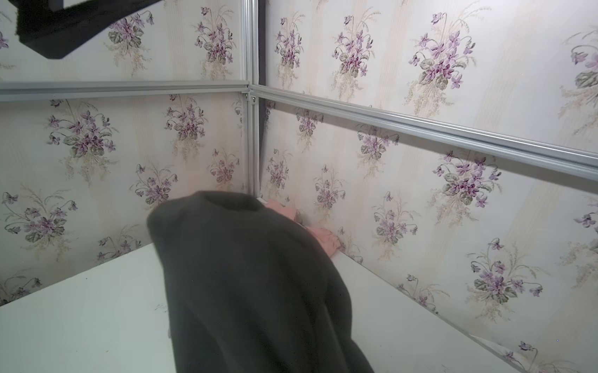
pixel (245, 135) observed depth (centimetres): 85.1
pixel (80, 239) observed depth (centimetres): 60.8
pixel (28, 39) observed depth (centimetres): 12.2
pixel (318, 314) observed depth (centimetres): 8.4
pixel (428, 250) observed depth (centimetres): 56.5
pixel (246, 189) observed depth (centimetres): 94.4
